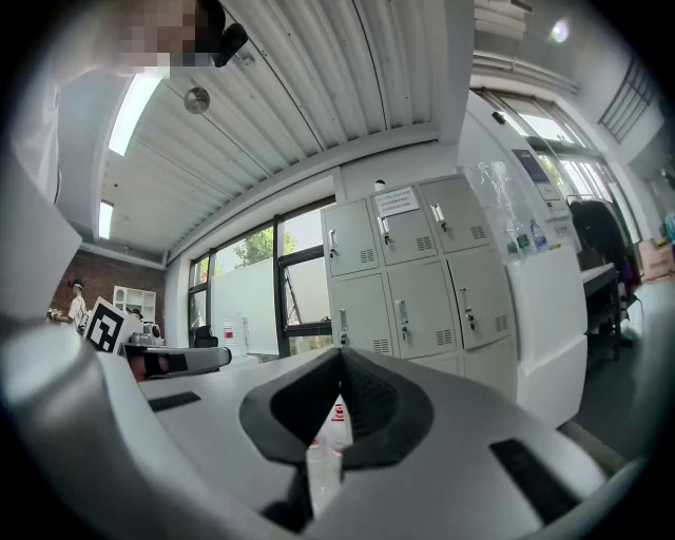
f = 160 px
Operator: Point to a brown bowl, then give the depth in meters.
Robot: not in the image
Operator: Tell me the distance between the camera and the spot at pixel (x=213, y=203).
Robot: 1.98m
